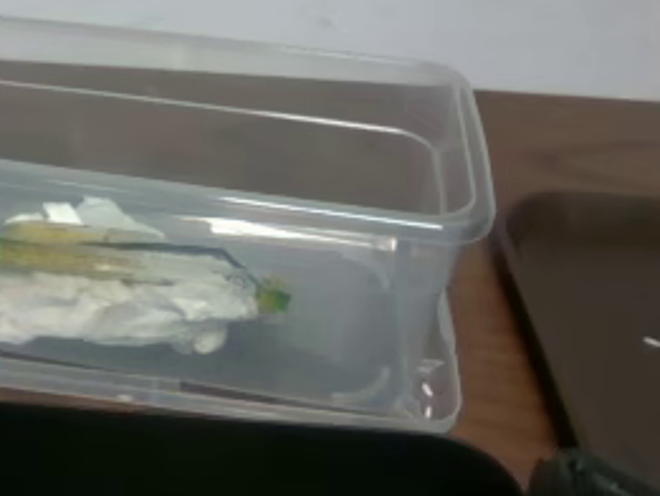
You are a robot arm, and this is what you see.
Estimate depth: the surface at (238, 218).
The camera is 272 millimetres from the surface at (238, 218).

Given the surface at (132, 56) and the surface at (309, 335), return the one farther from the camera.
The surface at (132, 56) is the farther one.

Is distance camera to the surface at (615, 31) smaller than 1000 millimetres? (yes/no)
yes

How far does the camera sit from the surface at (486, 216)?
Roughly 282 millimetres from the viewpoint.

From the camera, how far is the surface at (231, 282)?
Roughly 298 millimetres from the viewpoint.

What is the direct line distance between the surface at (618, 439) and the surface at (615, 31)?
Roughly 361 millimetres.

